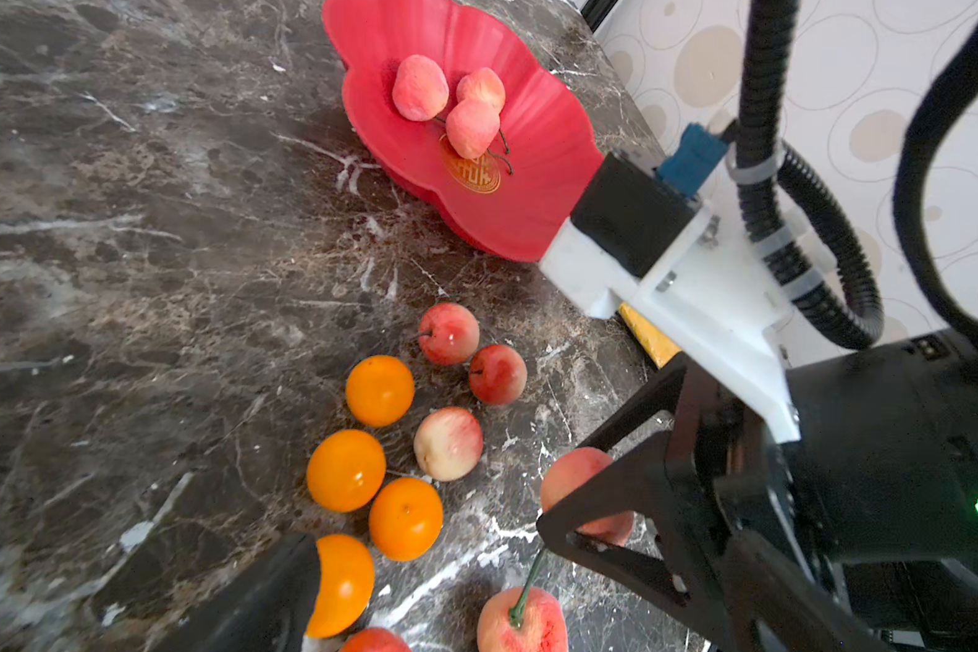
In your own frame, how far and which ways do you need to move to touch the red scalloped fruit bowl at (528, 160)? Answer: 9 millimeters to the right, then 34 millimeters up, then 358 millimeters forward
